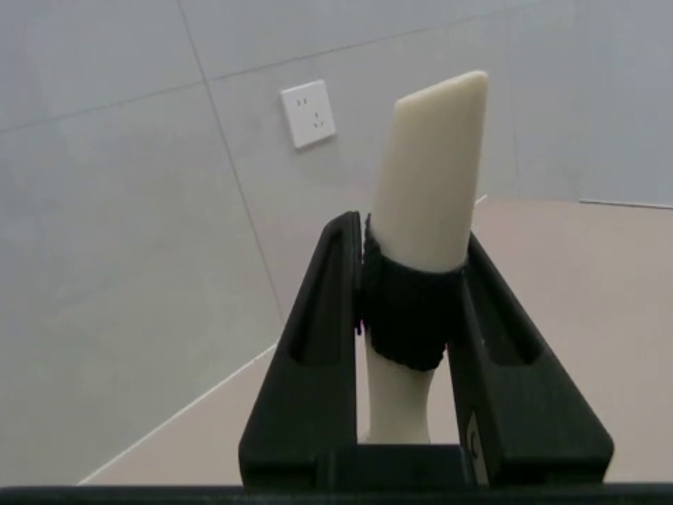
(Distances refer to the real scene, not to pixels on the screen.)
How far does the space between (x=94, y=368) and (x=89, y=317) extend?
66 millimetres

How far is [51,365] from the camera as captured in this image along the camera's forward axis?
532mm

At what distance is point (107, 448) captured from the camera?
1.931ft

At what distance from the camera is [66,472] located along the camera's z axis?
0.559 metres

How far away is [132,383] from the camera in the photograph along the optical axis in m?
0.600

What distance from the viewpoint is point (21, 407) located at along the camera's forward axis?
52.0 centimetres

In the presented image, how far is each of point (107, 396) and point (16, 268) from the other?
0.627 ft

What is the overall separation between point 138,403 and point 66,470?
10.1 centimetres

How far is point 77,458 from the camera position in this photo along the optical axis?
565 mm

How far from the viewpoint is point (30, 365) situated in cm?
51.9

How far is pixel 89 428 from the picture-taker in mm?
570

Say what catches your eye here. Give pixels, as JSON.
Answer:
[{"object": "dark band", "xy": [405, 316]}]

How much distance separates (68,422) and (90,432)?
0.101 ft

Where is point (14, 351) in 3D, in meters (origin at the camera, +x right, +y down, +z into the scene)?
(-0.339, 0.105, 0.506)

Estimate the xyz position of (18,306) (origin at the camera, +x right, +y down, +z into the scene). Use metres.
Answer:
(-0.328, 0.056, 0.496)
